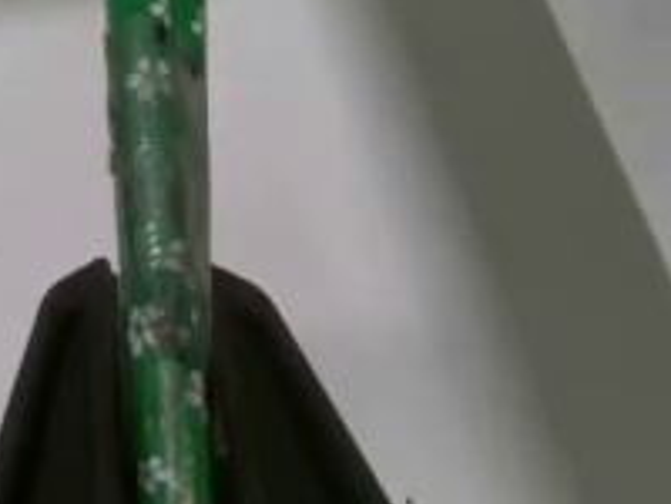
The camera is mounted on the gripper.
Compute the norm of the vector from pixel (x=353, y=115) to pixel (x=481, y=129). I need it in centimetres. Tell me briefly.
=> Roughly 5.1 centimeters in a straight line.
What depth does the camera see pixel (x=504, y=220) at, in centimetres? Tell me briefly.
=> 45.7 centimeters from the camera.
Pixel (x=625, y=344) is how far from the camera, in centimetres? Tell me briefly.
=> The depth is 44.4 centimeters.
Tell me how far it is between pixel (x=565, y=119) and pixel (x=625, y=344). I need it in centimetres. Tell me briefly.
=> They're about 9.6 centimeters apart.
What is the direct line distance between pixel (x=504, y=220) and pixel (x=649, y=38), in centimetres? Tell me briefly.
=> 21.3 centimeters or so.
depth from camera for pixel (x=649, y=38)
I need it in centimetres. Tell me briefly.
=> That's 24.6 centimeters.
